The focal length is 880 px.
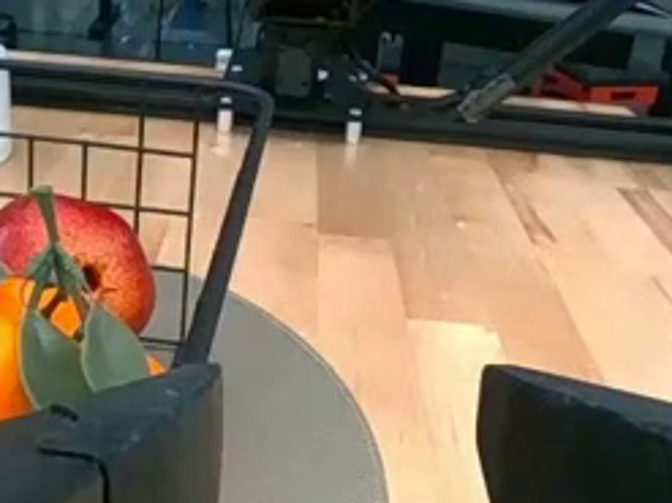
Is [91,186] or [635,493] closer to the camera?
[635,493]

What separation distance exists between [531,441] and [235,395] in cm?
31.4

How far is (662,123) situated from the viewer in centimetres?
80.2

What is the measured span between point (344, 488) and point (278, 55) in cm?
48.9

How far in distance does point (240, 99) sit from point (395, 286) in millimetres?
286

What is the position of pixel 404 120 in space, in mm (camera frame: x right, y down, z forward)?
(57, -112, 766)

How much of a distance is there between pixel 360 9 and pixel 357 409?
1.332ft

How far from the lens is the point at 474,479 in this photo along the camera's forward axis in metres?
0.370

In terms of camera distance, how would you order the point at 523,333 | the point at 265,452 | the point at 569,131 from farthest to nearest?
the point at 569,131
the point at 523,333
the point at 265,452

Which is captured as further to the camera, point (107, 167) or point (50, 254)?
point (107, 167)

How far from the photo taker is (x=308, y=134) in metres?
0.752

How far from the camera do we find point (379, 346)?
46.0cm

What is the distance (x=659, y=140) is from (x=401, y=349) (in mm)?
430

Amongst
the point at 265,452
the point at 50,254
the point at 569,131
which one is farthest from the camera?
the point at 569,131

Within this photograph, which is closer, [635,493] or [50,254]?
[635,493]

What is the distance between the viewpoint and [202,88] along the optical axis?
0.743m

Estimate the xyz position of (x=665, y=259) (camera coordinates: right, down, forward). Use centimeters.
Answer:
(21.6, 0.5, 59.5)

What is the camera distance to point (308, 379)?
425 mm

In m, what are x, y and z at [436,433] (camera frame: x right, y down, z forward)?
(0.045, 0.082, 0.401)

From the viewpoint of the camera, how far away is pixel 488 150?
76.5 centimetres

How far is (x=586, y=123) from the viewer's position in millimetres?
792

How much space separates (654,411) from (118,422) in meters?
0.048

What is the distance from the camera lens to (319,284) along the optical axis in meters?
0.513
